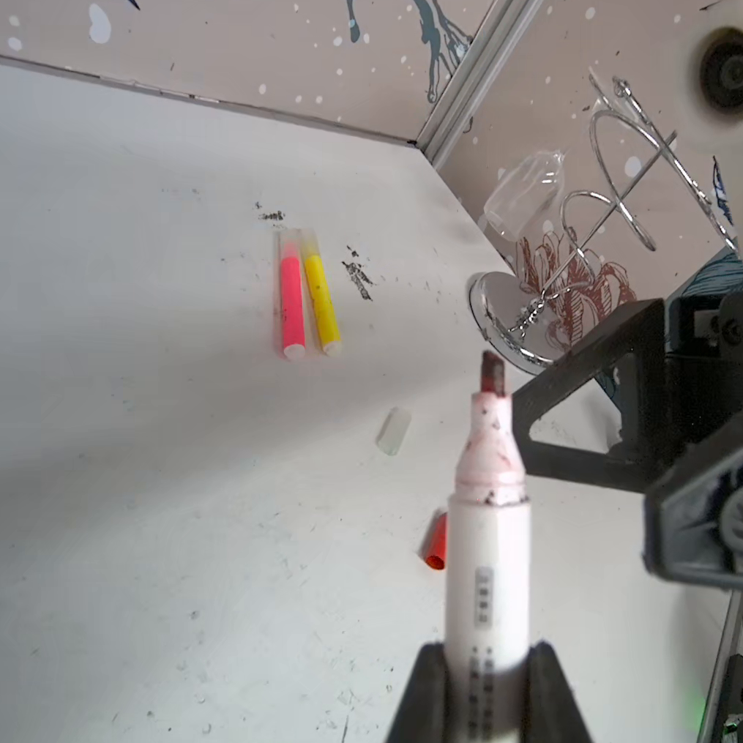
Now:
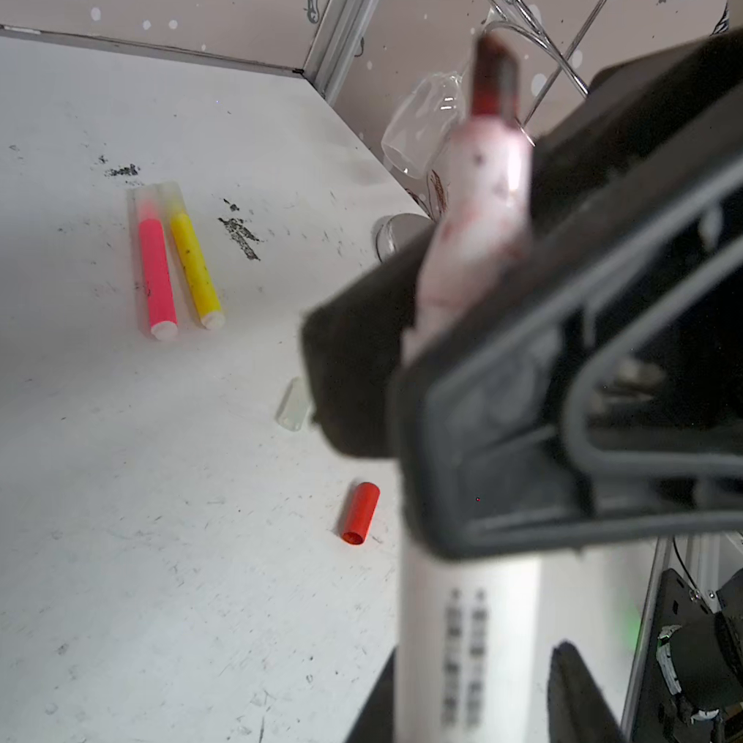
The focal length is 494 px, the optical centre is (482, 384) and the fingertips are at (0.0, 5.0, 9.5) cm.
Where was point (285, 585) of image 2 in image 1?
[374, 595]
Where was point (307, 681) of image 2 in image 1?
[386, 690]
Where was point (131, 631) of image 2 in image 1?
[247, 610]
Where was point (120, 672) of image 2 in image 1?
[236, 645]
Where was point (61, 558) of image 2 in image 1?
[200, 536]
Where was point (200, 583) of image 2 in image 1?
[305, 579]
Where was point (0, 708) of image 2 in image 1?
[144, 656]
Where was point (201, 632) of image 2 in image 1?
[303, 624]
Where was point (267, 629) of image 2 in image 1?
[357, 633]
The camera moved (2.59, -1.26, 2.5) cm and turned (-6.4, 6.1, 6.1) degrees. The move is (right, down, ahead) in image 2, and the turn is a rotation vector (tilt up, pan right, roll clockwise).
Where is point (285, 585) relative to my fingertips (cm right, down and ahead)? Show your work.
Match in image 1: (374, 595)
Lens distortion: small
Corrected for the turn = (374, 595) rotated by (6.4, -6.1, -6.1) degrees = (343, 550)
Parallax in x = 343 - 285 = 58 px
Pixels from centre = 343 - 482 = -139 px
Depth = (focal length * move right - pixels from centre * move ahead) / parallax = (494 * 2.59 - (-139) * 2.5) / 58 = (1279.46 - (-347.5)) / 58 = 1626.96 / 58 = 28.1 cm
Right of the camera ≈ -11.3 cm
Down from the camera ≈ 10.7 cm
From the fingertips = (right, down, depth) - fingertips = (-11.3, 10.7, 28.1) - (0.0, 5.0, 9.5) = (-11.3, 5.7, 18.6) cm
Between the fingers? no
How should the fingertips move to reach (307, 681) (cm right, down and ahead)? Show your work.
Match in image 1: (386, 690)
Lens distortion: small
Corrected for the turn = (386, 690) rotated by (6.4, -6.1, -6.1) degrees = (367, 635)
Parallax in x = 367 - 307 = 60 px
Pixels from centre = 367 - 482 = -115 px
Depth = (focal length * move right - pixels from centre * move ahead) / parallax = (494 * 2.59 - (-115) * 2.5) / 60 = (1279.46 - (-287.5)) / 60 = 1566.96 / 60 = 26.1 cm
Right of the camera ≈ -9.3 cm
Down from the camera ≈ 14.7 cm
From the fingertips = (right, down, depth) - fingertips = (-9.3, 14.7, 26.1) - (0.0, 5.0, 9.5) = (-9.3, 9.7, 16.6) cm
Between the fingers? no
